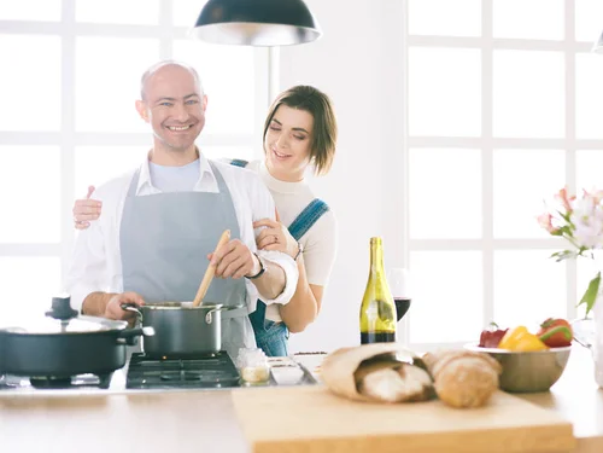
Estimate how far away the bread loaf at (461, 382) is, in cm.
151.0
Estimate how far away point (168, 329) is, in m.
1.865
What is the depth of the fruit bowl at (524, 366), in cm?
176.2
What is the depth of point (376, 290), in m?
2.318
